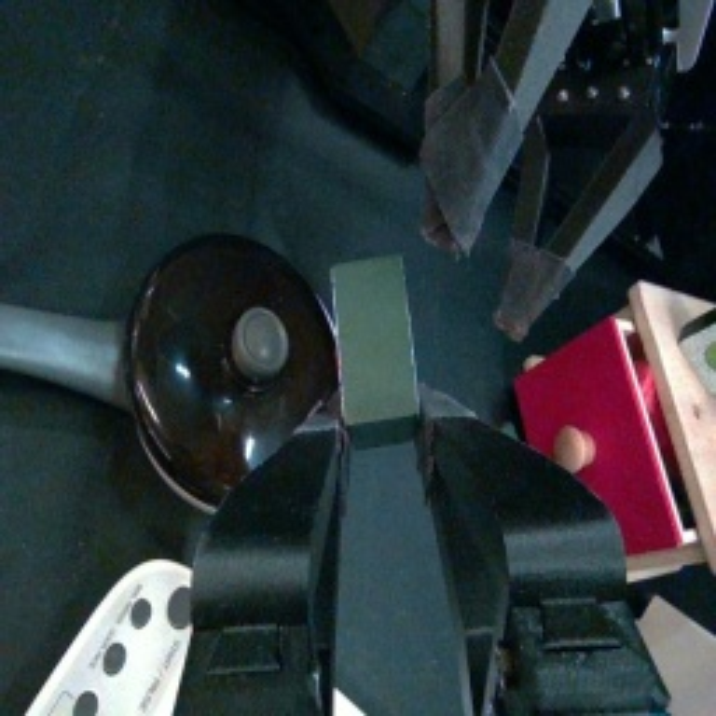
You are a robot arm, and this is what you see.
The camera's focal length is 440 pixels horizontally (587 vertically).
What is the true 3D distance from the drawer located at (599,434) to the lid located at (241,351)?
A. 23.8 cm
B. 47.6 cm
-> A
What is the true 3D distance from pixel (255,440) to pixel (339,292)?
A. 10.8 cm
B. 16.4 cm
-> A
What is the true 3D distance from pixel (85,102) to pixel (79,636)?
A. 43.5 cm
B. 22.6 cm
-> B
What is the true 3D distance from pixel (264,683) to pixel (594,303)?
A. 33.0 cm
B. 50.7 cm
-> B
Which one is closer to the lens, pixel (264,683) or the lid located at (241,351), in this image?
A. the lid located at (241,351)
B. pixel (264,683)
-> B
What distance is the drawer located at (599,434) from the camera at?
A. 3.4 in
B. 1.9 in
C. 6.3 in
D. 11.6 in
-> D
